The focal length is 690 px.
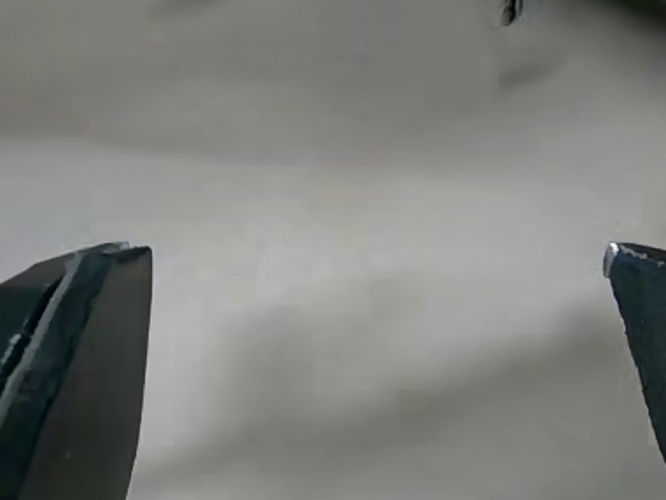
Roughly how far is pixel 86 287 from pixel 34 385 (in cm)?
1.4

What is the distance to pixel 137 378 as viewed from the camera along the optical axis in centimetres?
8.8

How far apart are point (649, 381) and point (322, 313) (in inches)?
2.96

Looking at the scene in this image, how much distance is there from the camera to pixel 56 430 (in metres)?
0.061

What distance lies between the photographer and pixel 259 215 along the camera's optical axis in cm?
17.0

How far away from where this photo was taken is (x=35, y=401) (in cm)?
6.0

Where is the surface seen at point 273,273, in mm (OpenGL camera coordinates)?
(-14, -5, -162)

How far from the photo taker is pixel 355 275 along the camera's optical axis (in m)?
0.161

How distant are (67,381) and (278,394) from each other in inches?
3.22

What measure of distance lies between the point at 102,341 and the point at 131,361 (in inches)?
0.53

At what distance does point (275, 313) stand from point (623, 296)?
0.077 meters

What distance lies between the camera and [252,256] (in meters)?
0.164

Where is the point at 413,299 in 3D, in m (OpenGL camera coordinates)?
(0.018, -0.011, -0.156)

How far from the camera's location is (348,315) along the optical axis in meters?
0.155

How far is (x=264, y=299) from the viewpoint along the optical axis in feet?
0.518

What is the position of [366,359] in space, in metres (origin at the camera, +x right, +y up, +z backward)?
(0.007, -0.023, -0.148)

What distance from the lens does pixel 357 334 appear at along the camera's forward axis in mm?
152
